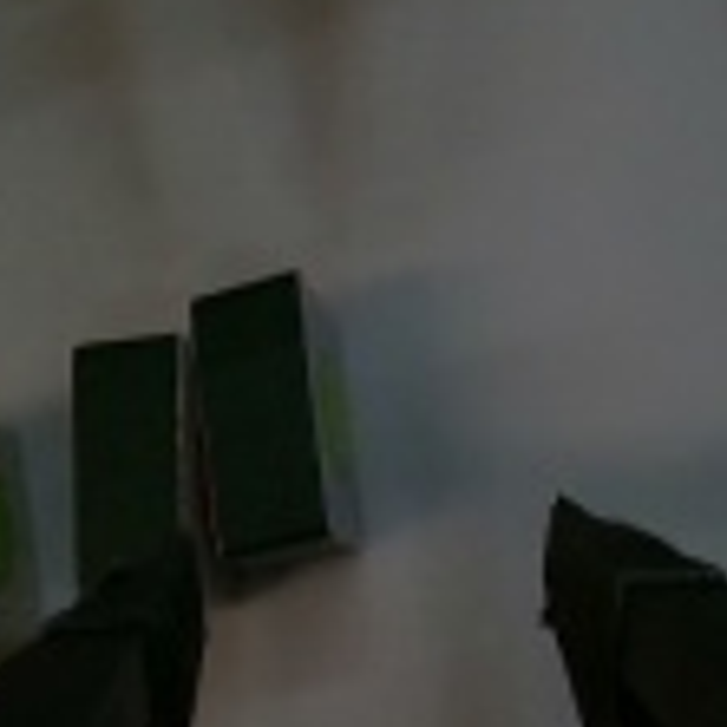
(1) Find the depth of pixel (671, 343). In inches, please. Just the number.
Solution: 8.0
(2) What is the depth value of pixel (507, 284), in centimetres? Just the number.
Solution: 21.0
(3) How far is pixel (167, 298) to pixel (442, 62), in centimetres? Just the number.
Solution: 6.9
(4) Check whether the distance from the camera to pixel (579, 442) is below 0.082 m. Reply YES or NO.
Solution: NO
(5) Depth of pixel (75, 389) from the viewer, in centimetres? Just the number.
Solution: 18.5
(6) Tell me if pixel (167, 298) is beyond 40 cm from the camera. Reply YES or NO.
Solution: NO
